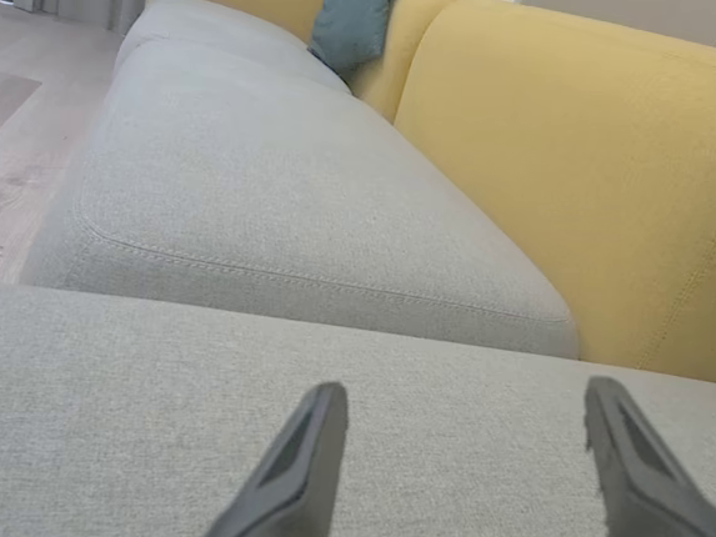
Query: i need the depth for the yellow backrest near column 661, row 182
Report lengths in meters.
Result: 0.679 m.
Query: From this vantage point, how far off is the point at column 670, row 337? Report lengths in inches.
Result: 25.7 in.
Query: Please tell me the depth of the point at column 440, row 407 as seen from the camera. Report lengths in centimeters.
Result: 34.0 cm.
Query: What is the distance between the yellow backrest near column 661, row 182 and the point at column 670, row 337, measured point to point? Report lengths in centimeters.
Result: 18.1 cm.
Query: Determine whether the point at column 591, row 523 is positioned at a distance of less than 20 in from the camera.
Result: Yes.
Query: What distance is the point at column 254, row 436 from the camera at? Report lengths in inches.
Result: 11.0 in.
